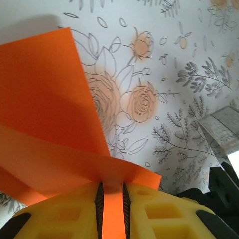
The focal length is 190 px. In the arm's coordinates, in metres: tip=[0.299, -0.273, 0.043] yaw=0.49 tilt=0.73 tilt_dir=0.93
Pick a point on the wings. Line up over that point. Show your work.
Wings: pixel (23, 114)
Where the gripper would land: (83, 171)
Error right in the image: about -0.031 m
Error up in the image: about 0.038 m
Image right, in the arm's axes = (cos(yaw), sin(yaw)) = (cos(0.49), sin(0.49)) = (0.882, 0.471)
Image up, in the arm's axes = (-sin(yaw), cos(yaw)) = (-0.471, 0.882)
Move = error right * image right + error up * image up = -0.031 * (0.882, 0.471) + 0.038 * (-0.471, 0.882) = (-0.045, 0.019) m
Target = tip + move = (0.299, -0.273) + (-0.045, 0.019) = (0.254, -0.254) m
Distance to move = sqrt((-0.045)^2 + 0.019^2) = 0.049 m
Lined up to begin with (within 0.02 m)? 0.049 >= 0.02, so no
